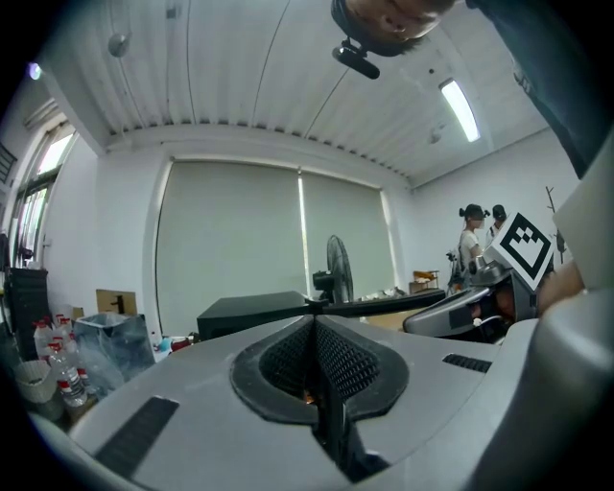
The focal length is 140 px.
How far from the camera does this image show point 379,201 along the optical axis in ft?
8.702

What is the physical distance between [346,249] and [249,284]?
1411 millimetres

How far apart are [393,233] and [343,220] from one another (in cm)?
110.2

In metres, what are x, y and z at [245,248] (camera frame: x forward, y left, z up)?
(1.581, 0.780, -0.050)

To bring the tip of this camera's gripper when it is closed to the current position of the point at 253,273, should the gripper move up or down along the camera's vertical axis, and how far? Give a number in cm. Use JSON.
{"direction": "down", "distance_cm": 28.2}

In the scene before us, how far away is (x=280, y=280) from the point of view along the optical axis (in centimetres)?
169.1

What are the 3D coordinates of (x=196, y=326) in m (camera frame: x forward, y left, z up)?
(1.195, 1.257, -0.885)

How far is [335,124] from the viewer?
5.354 feet

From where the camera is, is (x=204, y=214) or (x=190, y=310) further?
(x=204, y=214)

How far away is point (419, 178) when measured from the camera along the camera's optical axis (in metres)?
2.717

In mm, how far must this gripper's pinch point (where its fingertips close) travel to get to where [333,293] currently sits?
1243

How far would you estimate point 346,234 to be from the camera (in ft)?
7.191

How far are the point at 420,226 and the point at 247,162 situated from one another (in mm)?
3529

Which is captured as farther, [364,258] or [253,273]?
[364,258]

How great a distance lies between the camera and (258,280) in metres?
1.586

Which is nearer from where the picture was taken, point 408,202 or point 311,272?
point 311,272

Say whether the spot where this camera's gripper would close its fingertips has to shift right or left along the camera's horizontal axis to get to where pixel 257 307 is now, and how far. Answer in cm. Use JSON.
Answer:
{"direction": "left", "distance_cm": 19.5}

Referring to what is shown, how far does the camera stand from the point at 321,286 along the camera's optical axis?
124.1 centimetres

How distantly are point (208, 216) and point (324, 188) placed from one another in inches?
64.99

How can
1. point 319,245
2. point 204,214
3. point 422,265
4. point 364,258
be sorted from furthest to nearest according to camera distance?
point 422,265 > point 364,258 > point 319,245 > point 204,214

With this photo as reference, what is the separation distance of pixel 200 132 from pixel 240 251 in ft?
5.173

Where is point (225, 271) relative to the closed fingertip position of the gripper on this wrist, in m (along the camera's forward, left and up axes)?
(1.344, 0.969, -0.249)

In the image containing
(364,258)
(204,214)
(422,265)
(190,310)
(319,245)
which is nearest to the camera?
(190,310)

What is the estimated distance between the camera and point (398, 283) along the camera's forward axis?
2411 mm

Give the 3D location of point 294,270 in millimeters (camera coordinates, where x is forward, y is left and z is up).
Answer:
(1775, 235, -328)

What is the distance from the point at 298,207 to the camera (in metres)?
1.938

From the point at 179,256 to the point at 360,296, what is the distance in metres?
2.429
